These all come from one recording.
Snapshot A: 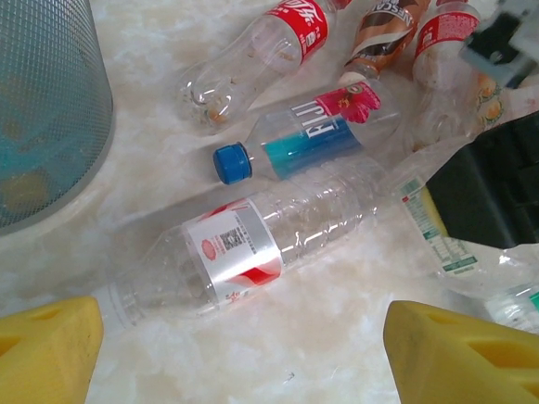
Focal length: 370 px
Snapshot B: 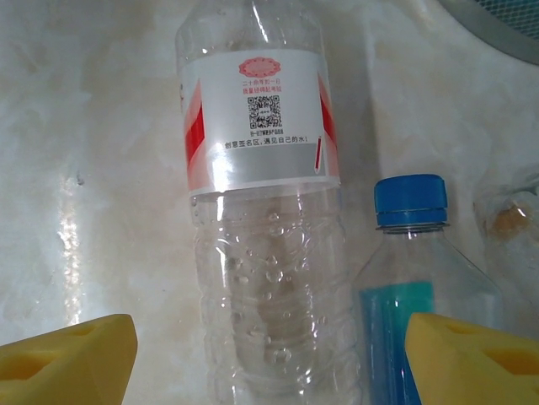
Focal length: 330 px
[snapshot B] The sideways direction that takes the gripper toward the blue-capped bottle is right.
